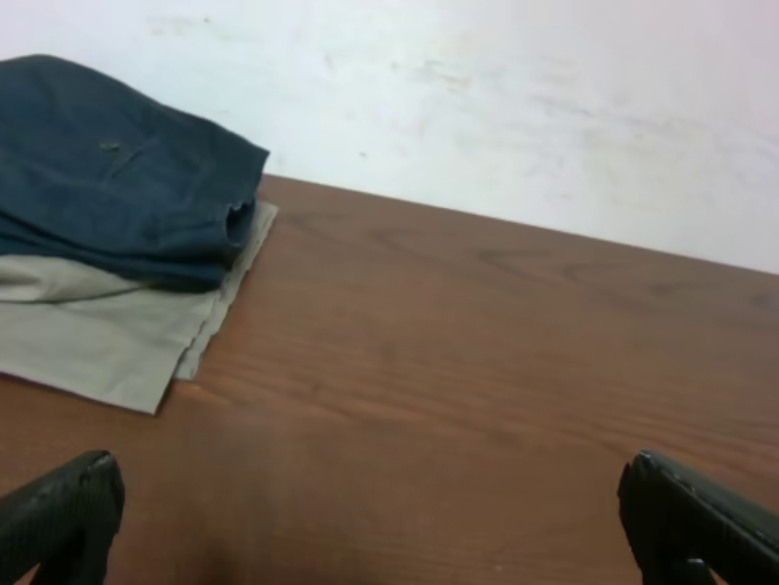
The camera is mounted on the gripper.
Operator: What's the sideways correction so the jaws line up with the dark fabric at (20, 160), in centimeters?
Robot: left by 22.2
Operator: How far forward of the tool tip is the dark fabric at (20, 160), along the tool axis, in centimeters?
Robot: 25.8
